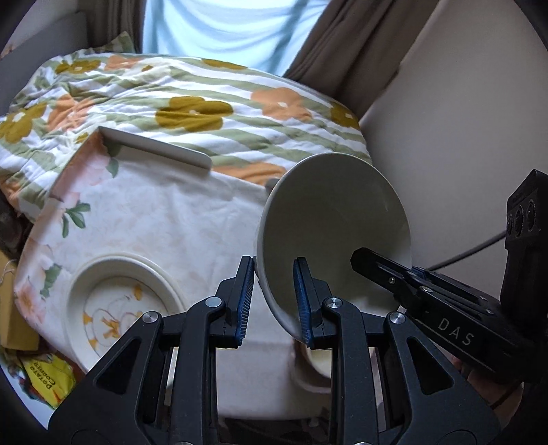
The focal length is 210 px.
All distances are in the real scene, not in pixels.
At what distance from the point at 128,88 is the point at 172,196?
0.902 meters

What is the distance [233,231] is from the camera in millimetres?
365

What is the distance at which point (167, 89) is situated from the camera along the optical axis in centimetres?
81.9

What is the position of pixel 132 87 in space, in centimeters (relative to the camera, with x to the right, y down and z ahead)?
(-72.5, -62.7, 75.0)

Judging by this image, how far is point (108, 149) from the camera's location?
34.4 centimetres

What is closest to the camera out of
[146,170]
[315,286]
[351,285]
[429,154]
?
[315,286]

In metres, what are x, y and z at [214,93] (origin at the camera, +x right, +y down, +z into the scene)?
(-0.292, -0.569, 0.882)

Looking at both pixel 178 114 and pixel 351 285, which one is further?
pixel 178 114

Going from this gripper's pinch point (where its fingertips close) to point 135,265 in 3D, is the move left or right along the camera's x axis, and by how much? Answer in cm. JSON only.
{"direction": "left", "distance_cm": 18.9}

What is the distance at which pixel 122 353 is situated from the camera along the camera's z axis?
4.7cm

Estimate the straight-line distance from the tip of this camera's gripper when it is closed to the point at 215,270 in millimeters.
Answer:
219

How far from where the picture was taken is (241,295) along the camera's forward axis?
0.087 m

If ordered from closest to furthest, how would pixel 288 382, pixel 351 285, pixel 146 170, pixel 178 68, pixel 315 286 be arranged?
pixel 315 286
pixel 351 285
pixel 288 382
pixel 146 170
pixel 178 68

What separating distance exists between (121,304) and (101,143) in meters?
0.351

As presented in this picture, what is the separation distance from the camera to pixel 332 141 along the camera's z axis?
1007 mm

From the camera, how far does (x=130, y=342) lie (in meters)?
0.052

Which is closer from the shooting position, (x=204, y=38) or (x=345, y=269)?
(x=345, y=269)

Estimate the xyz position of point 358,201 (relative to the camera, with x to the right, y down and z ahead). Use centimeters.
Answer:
(7.1, -0.8, 16.7)

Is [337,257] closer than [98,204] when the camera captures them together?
Yes

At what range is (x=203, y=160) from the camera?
1.283 ft

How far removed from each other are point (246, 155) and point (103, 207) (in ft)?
1.803

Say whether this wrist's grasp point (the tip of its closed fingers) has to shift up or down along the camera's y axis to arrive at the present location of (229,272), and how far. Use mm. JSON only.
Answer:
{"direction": "down", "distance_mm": 64}

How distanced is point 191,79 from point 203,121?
39.3 centimetres

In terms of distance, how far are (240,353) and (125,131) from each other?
1.537ft

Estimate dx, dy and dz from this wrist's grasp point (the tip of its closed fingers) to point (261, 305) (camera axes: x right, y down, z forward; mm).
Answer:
(-21, 116, 182)

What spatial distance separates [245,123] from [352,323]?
2.928ft

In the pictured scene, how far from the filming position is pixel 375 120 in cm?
109.8
